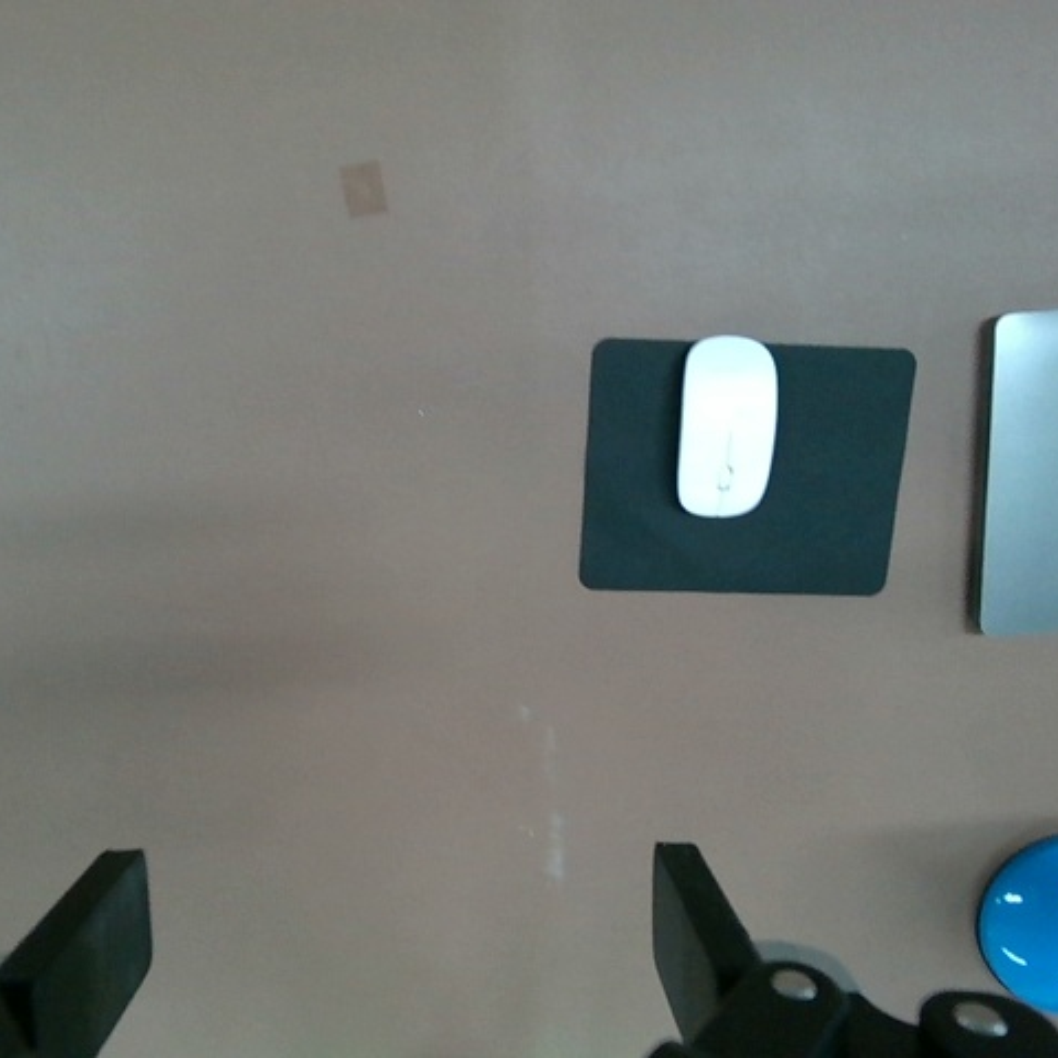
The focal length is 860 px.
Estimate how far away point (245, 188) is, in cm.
50.7
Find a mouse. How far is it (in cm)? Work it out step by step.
Position in the image: (728, 375)
Endpoints: (723, 515), (732, 335)
Size in pixels = sqrt((732 - 723)^2 + (515 - 335)^2) = 180 px
True size: about 11.3 cm
Depth = focal length * true size / size in pixels = 860 * 11.3 / 180 = 54.0 cm
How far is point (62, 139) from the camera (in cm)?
49.9
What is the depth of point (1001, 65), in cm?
50.1
